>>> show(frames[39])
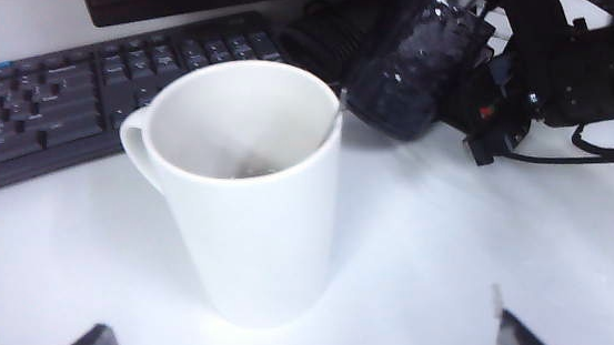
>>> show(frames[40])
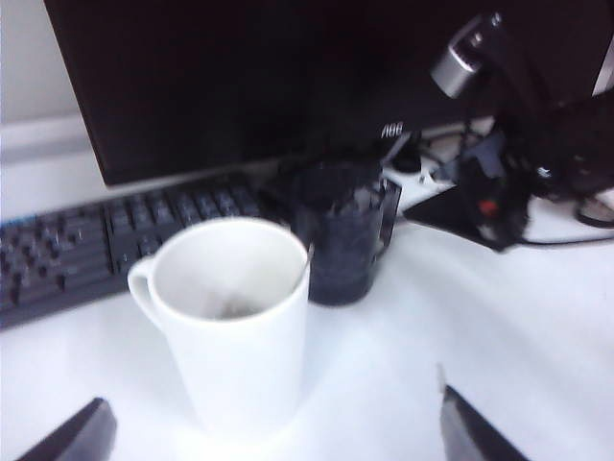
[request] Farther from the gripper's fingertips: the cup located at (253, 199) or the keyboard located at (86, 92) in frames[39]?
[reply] the keyboard
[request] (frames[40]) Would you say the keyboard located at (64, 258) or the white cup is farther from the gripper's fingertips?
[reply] the keyboard
